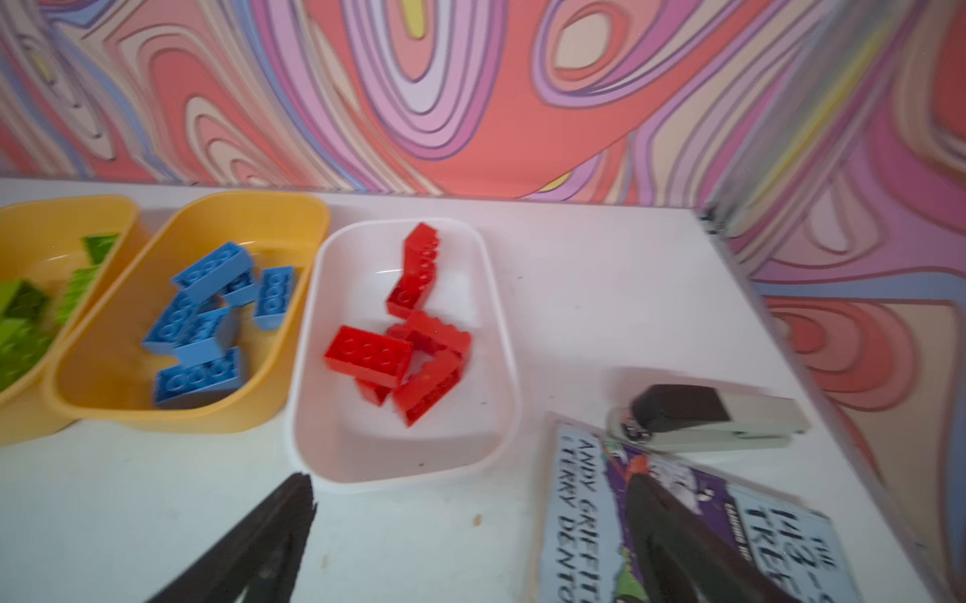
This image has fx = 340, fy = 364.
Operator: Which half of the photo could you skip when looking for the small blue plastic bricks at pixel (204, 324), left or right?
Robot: Right.
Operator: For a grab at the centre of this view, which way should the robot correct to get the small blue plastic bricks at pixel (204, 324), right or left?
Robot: Left.
